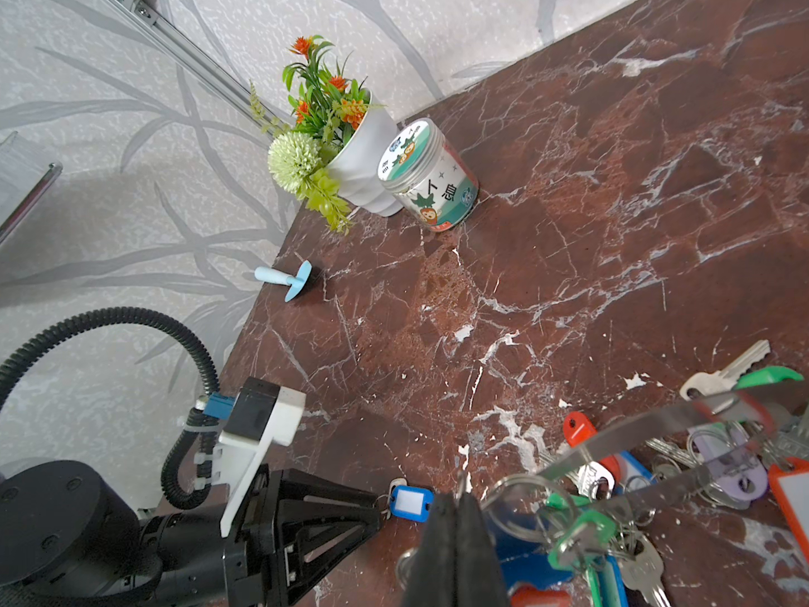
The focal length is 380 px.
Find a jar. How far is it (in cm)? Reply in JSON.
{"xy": [425, 175], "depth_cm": 38.9}
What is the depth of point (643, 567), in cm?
20.0
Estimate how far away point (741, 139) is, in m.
0.272
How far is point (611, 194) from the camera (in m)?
0.322
